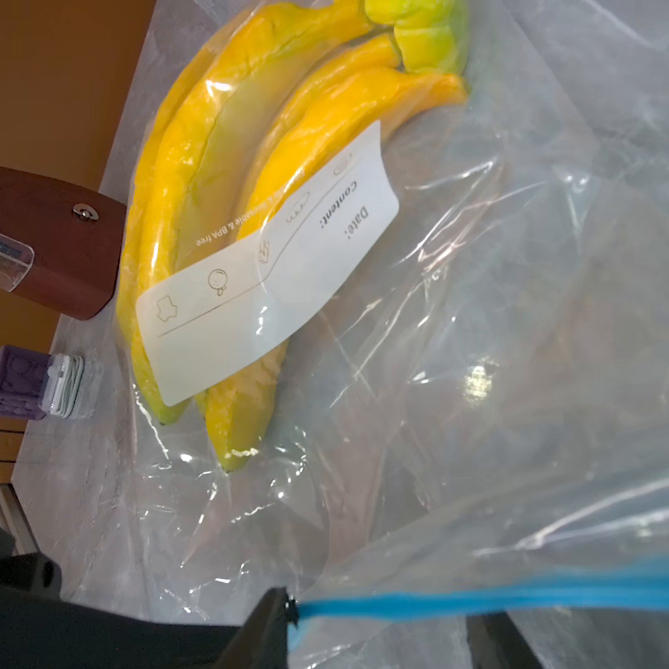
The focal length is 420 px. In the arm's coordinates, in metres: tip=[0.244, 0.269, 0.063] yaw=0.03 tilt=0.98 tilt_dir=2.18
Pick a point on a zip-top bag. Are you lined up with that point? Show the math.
Zip-top bag: at (573, 326)
Going straight down, the gripper lands at: (481, 584)
Offset right in the image ~ 0.036 m
Offset up in the image ~ 0.072 m
Image right, in the arm's axes = (cos(yaw), sin(yaw)) = (cos(0.03), sin(0.03)) = (1.000, 0.030)
Image up, in the arm's axes = (-sin(yaw), cos(yaw)) = (-0.030, 1.000)
Move = offset right * image right + offset up * image up = 0.036 * (1.000, 0.030) + 0.072 * (-0.030, 1.000) = (0.034, 0.073) m
Goal = tip + move = (0.244, 0.269) + (0.034, 0.073) = (0.278, 0.342) m
Length of the move = sqrt(0.034**2 + 0.073**2) = 0.081 m
Lined up (within 0.02 m)? 0.081 >= 0.02, so no
